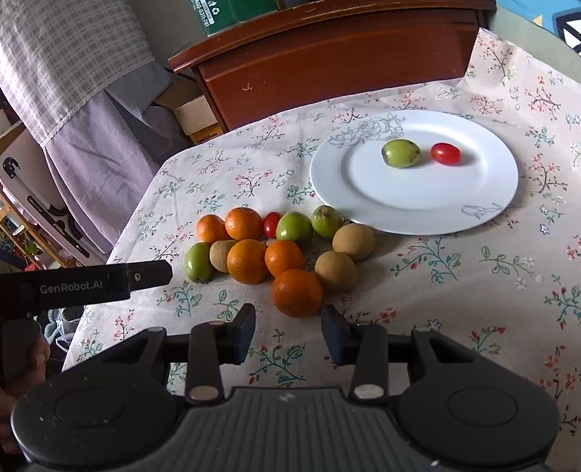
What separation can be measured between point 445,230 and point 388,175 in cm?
9.1

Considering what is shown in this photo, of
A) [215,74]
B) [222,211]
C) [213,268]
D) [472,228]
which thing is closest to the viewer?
[472,228]

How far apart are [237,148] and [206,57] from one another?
0.150 metres

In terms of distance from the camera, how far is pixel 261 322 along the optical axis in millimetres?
190

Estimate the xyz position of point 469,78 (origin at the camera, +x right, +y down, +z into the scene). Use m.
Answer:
(0.269, -0.239, 0.309)

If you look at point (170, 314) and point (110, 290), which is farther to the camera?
point (170, 314)

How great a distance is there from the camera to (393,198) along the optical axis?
0.225 metres

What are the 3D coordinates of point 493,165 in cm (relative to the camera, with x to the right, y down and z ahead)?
(18.9, -6.8, 20.6)

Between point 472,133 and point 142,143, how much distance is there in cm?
60.1

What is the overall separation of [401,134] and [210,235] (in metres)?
0.232

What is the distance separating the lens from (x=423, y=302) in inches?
6.32

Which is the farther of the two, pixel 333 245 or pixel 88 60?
pixel 88 60

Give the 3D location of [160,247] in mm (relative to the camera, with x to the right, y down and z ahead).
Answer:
(-149, 12, 298)

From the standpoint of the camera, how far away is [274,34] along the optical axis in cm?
31.3

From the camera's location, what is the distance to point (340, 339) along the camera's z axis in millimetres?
94

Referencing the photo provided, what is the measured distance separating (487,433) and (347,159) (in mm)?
273

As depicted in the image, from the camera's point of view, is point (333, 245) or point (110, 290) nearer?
point (110, 290)

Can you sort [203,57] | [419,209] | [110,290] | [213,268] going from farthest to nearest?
1. [203,57]
2. [213,268]
3. [419,209]
4. [110,290]

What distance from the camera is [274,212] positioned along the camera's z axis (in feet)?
0.809

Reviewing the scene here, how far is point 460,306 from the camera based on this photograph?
14.9cm

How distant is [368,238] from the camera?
0.188 meters

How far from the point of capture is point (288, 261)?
19.2 cm

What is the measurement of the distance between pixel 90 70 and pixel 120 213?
0.352 meters
